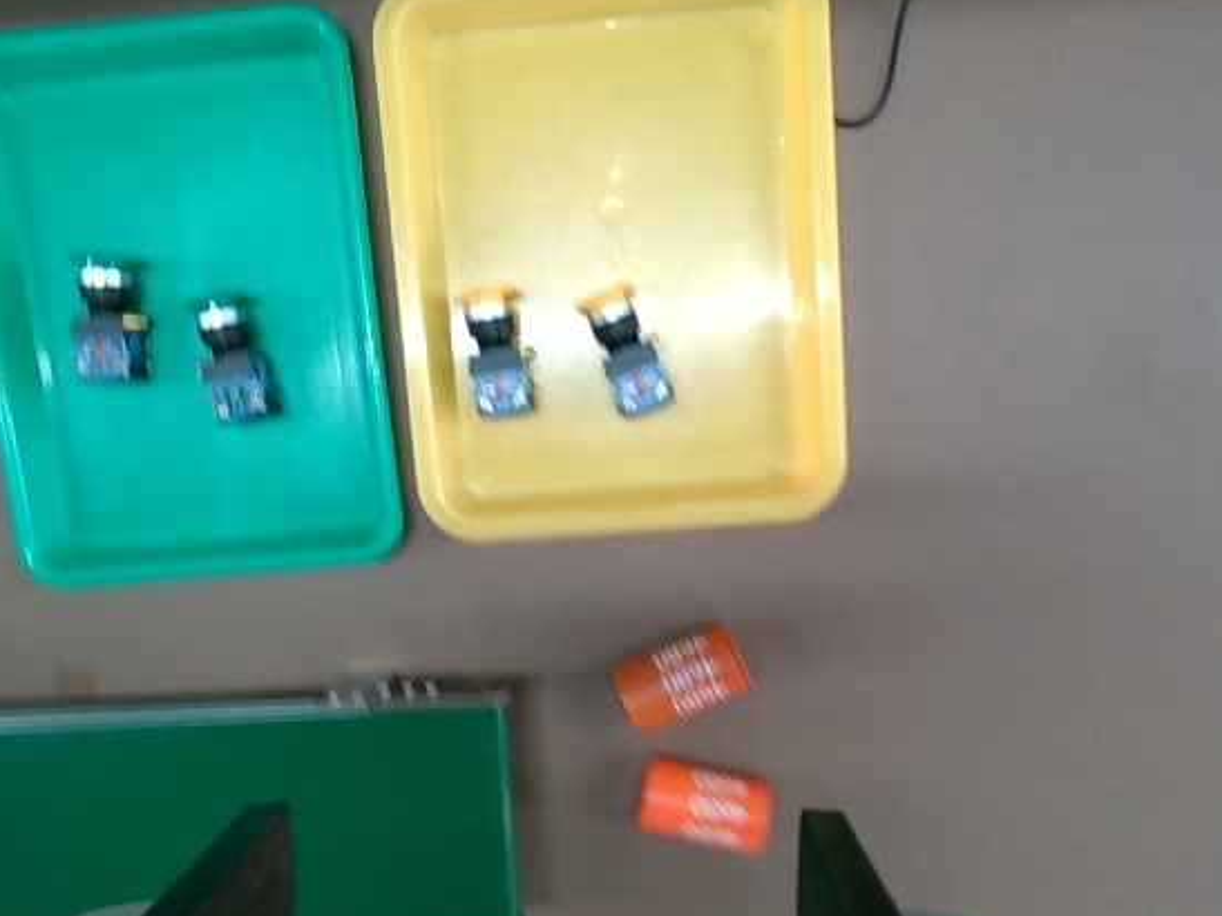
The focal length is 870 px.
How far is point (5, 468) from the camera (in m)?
0.550
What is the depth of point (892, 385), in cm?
54.6
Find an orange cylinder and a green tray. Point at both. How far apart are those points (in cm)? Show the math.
Orange cylinder: pixel (691, 673), depth ≈ 54.3 cm
Green tray: pixel (182, 148), depth ≈ 53.8 cm
Gap across the image ≈ 46.0 cm
Depth gap = 54.3 - 53.8 = 0.5 cm
Distance = √(gap across the image² + depth gap²) = √(46.0² + 0.5²) = 46.0 cm
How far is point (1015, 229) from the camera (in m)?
0.530
